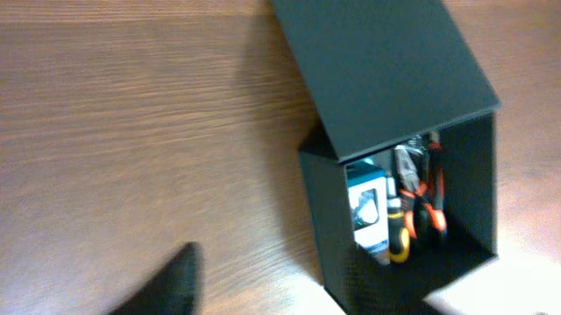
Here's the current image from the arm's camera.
Q: I'd like the distance from the camera to the spot at [541, 124]. Use a full sentence.
A: In this image, the depth of the spot at [541, 124] is roughly 46.3 centimeters.
Q: The spot at [392, 96] closer than the spot at [496, 119]? True or false?
A: true
Q: How far from the camera would you say the spot at [457, 227] is? Use a full sentence.
A: The spot at [457, 227] sits 37.8 centimeters from the camera.
Q: the spot at [229, 241] further than 10 centimeters from cam
True or false?
A: true
Q: In three-dimensional space, how far apart are the spot at [392, 96] and the spot at [229, 241]? Use a full sentence.
A: As the crow flies, the spot at [392, 96] to the spot at [229, 241] is 21.7 centimeters.
Q: how far apart the spot at [457, 227] and the spot at [287, 227]
Use a full sentence.
A: distance from the spot at [457, 227] to the spot at [287, 227] is roughly 23.5 centimeters
